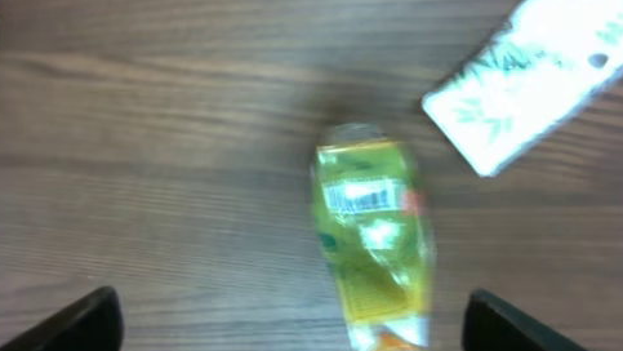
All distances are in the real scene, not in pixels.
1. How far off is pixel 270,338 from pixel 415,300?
125 mm
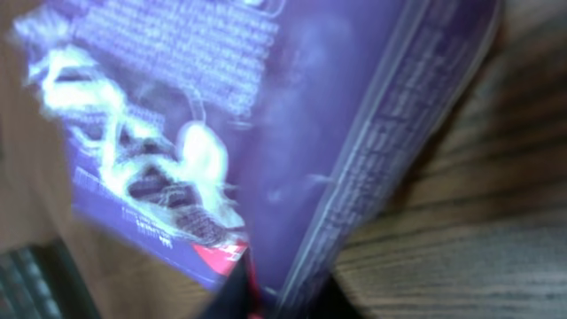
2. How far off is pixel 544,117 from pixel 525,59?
15 mm
